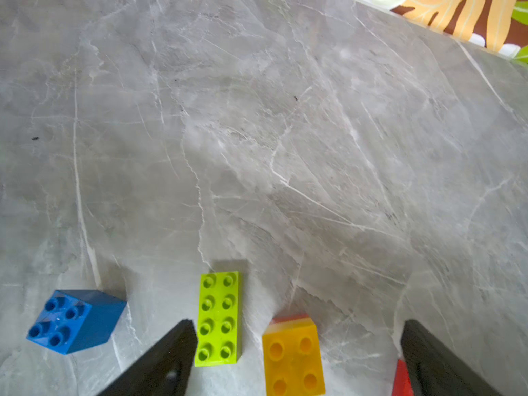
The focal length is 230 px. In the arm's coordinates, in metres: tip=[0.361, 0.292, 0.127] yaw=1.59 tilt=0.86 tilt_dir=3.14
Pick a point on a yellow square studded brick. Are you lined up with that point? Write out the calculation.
Yellow square studded brick: pixel (292, 362)
Where the gripper would land, going straight down: (297, 325)
Gap right in the picture: about -0.003 m
Gap up in the picture: about -0.017 m
Picture right, in the arm's axes = (cos(yaw), sin(yaw)) = (cos(1.59), sin(1.59)) = (-0.019, 1.000)
Picture up, in the arm's axes = (-sin(yaw), cos(yaw)) = (-1.000, -0.019)
Move = gap right * picture right + gap up * picture up = -0.003 * (-0.019, 1.000) + (-0.017) * (-1.000, -0.019) = (0.017, -0.003) m
New position = tip + move = (0.361, 0.292) + (0.017, -0.003) = (0.378, 0.289) m
Length of the move = sqrt(0.017^2 + (-0.003)^2) = 0.017 m
Lined up (within 0.02 m)? 0.017 < 0.02, so yes
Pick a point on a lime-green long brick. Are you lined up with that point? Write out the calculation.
Lime-green long brick: pixel (219, 318)
Where the gripper would land, going straight down: (297, 325)
Gap right in the picture: about -0.061 m
Gap up in the picture: about 0.000 m
Picture right, in the arm's axes = (cos(yaw), sin(yaw)) = (cos(1.59), sin(1.59)) = (-0.019, 1.000)
Picture up, in the arm's axes = (-sin(yaw), cos(yaw)) = (-1.000, -0.019)
Move = gap right * picture right + gap up * picture up = -0.061 * (-0.019, 1.000) + 0.000 * (-1.000, -0.019) = (0.001, -0.061) m
New position = tip + move = (0.361, 0.292) + (0.001, -0.061) = (0.362, 0.231) m
Length of the move = sqrt(0.001^2 + (-0.061)^2) = 0.061 m
Lined up (within 0.02 m)? 0.061 >= 0.02, so no
